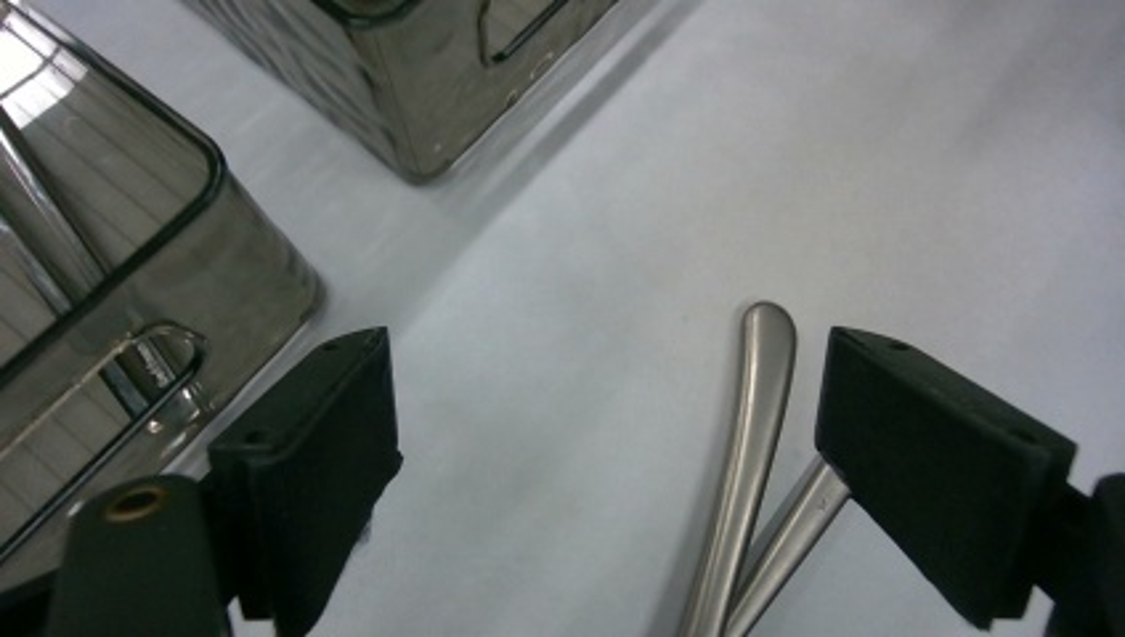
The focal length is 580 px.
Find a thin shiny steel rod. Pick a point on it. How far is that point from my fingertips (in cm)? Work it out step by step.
Where the fingertips would meet: at (611, 357), depth: about 11.4 cm
Thin shiny steel rod: at (786, 540), depth: about 17.4 cm
Ahead = object depth - fingertip depth = 17.4 - 11.4 = 6.0 cm
Right of the fingertips: about 5.9 cm
Down from the fingertips: about 6.0 cm
Total distance = sqrt(ahead^2 + right^2 + down^2) = sqrt(6.0^2 + 5.9^2 + 6.0^2) = 10.3 cm
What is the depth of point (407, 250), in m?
0.192
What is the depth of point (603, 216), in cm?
20.0
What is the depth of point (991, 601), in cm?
6.8
